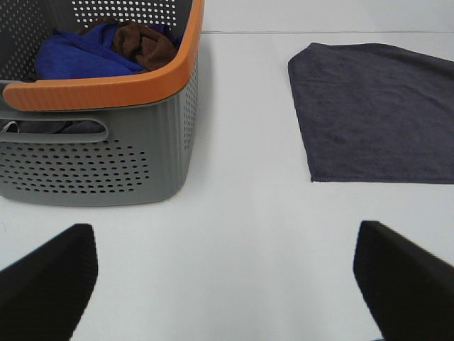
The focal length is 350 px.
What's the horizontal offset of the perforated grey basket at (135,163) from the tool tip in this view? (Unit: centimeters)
Left: 8.9 cm
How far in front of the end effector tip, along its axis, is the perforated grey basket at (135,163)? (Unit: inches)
9.2 in
